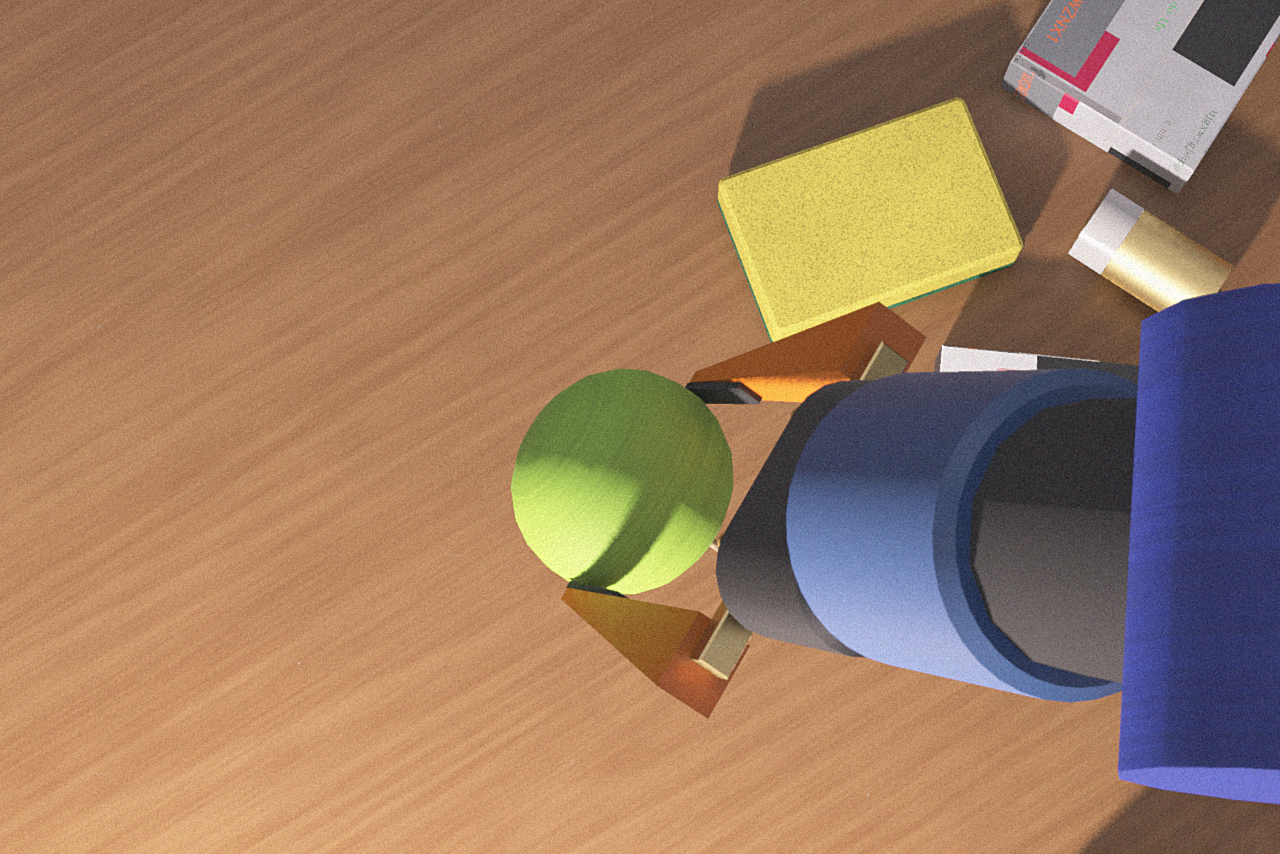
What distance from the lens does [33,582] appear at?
94.9cm

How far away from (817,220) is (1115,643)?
0.595 meters

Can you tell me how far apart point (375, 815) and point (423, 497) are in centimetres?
13.4

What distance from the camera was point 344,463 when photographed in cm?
95.8

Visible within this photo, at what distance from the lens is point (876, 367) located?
526mm

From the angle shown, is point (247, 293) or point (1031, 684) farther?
point (247, 293)

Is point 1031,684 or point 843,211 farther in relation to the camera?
point 843,211

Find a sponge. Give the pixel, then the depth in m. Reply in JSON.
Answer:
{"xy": [869, 219], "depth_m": 0.952}

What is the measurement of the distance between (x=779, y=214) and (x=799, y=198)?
11mm

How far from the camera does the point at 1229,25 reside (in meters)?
0.964

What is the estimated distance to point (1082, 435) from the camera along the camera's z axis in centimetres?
38.7

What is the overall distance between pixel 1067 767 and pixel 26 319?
18.99 inches

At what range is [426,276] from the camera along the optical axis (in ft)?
3.201

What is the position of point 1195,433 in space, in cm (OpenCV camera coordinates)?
(8.3, 0.1, 33.7)

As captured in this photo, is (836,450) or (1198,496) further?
(836,450)

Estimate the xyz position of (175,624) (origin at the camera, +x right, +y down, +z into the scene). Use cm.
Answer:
(-19.5, 8.3, 94.4)

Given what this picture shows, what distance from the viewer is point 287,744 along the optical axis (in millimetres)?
933

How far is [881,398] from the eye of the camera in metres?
0.450
